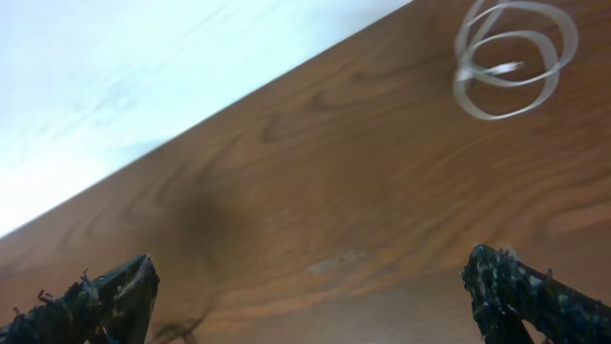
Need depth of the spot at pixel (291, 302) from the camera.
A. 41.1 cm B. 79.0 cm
A.
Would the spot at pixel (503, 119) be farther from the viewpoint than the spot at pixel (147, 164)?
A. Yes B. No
B.
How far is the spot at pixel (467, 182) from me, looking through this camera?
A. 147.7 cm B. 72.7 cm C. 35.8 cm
C.
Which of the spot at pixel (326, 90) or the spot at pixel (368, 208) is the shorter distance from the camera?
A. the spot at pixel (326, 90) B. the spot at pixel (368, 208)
B.
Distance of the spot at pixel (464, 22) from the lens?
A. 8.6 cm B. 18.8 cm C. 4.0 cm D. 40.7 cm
D.
